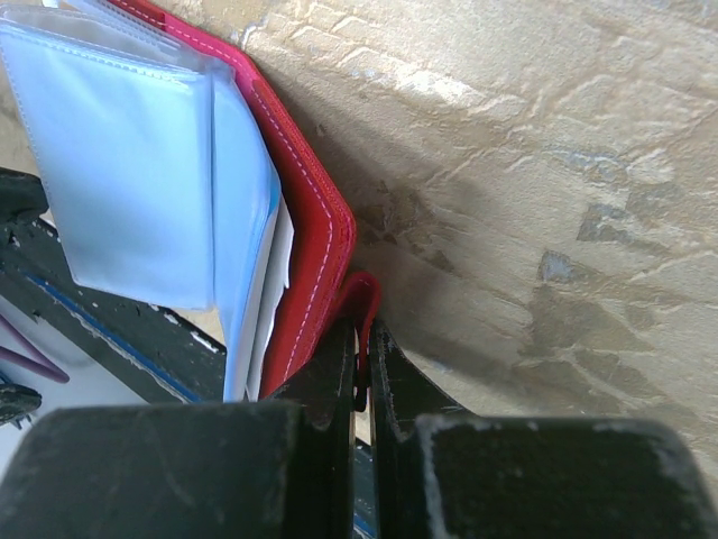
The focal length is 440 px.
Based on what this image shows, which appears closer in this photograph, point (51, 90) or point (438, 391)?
point (438, 391)

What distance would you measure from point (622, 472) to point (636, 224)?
0.07 metres

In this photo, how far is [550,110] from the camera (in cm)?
8.9

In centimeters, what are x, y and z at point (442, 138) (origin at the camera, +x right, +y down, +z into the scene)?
(1.8, -3.2, 10.4)

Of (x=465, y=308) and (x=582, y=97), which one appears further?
(x=465, y=308)

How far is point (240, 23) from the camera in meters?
0.12

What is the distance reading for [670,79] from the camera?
7.6cm

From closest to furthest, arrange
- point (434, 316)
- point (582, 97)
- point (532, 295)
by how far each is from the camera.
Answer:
point (582, 97), point (532, 295), point (434, 316)

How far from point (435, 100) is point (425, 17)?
0.02 meters

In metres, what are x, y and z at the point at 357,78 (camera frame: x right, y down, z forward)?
(-0.003, -0.048, 0.107)

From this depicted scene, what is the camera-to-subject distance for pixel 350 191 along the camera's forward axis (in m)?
0.13

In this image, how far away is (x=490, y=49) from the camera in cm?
8.9

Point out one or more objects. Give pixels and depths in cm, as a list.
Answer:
- card holder (316, 230): 9.9 cm

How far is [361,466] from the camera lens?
0.20 metres

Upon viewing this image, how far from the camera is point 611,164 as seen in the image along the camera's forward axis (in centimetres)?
8.8

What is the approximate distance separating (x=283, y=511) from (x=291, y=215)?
0.274 feet

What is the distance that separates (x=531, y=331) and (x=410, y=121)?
6.3cm

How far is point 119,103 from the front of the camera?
115mm
